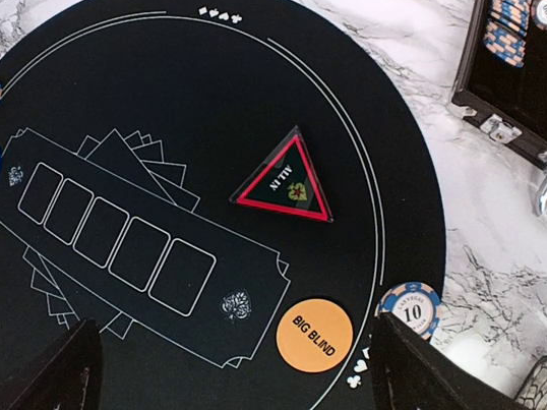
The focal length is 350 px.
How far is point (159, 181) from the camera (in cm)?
24.9
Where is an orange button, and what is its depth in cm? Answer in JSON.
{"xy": [315, 329], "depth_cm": 20.1}
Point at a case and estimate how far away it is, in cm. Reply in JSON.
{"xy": [517, 105], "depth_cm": 19.2}
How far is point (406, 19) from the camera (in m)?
0.26
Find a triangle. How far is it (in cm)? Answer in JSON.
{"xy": [284, 185], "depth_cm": 22.9}
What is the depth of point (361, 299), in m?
0.20
